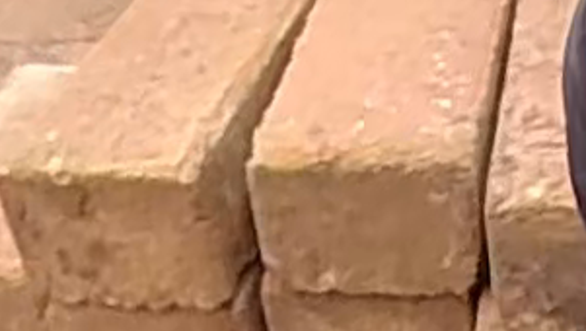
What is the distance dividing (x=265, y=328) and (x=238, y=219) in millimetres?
68

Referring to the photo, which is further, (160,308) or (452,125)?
(160,308)

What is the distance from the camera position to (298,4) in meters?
0.729

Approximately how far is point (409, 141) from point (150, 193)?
0.119m

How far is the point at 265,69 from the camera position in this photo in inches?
26.82

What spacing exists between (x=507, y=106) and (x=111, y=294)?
0.691 ft

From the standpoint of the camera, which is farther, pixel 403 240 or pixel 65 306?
pixel 65 306

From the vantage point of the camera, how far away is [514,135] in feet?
1.977

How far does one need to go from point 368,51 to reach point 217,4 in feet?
0.369

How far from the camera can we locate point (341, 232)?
24.76 inches

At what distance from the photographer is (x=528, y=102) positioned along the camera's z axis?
621mm

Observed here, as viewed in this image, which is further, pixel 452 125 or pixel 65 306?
pixel 65 306

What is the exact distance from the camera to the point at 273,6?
2.408 ft

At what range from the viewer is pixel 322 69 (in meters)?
0.666

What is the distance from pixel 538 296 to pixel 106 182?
0.200m

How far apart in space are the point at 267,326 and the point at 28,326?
13.4 cm

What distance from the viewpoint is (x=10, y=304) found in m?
0.728

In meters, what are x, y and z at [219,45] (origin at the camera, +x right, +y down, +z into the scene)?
(-0.038, -0.061, 0.709)

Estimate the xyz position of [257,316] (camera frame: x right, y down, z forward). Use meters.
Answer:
(-0.017, 0.074, 0.681)

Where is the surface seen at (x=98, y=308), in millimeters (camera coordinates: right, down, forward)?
(-94, 69, 683)

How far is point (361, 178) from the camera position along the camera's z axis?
0.605 m
